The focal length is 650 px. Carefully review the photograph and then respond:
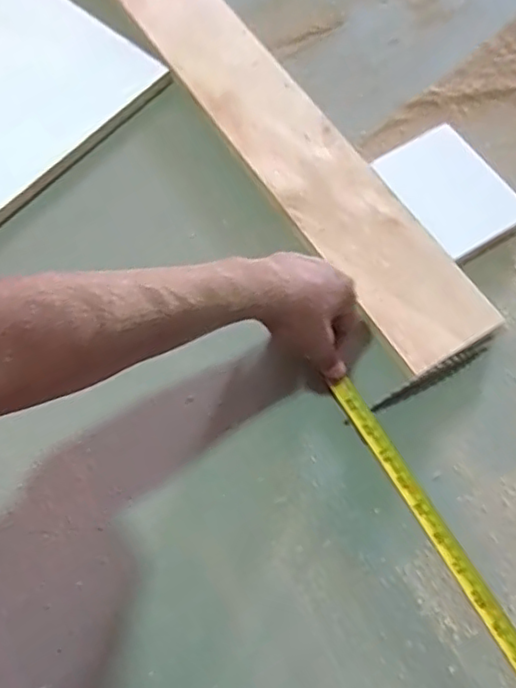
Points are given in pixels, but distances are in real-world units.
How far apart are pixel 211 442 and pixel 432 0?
2.042ft

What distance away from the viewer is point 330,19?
79.6 cm

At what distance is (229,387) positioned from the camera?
1.932ft

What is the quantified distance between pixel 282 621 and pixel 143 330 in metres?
0.265

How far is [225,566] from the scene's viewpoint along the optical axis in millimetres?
525

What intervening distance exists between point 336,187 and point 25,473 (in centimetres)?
40.8

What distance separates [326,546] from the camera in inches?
21.17

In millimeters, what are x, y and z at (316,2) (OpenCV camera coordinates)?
(69, -417, 807)

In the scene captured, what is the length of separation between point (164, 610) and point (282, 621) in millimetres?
93

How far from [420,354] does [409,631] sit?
23.0 cm

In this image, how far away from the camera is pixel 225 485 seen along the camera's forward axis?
0.554 m

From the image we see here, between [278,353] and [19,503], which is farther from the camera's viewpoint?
[278,353]

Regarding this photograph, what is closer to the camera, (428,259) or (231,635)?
(231,635)

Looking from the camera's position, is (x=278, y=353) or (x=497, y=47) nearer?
(x=278, y=353)

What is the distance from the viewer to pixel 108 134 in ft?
2.307

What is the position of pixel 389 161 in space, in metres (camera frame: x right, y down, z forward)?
(0.134, -0.188, 0.686)

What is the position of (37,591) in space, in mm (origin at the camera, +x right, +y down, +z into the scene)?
(-180, 202, 512)

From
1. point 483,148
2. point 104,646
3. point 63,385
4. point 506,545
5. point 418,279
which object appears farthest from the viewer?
point 483,148

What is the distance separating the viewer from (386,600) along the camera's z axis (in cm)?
52.4

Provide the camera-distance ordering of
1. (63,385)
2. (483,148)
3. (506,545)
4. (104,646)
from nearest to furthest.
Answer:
1. (63,385)
2. (104,646)
3. (506,545)
4. (483,148)

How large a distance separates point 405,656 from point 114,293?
357 mm

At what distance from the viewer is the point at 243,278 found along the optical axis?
451 mm

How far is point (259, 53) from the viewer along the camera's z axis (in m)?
0.733
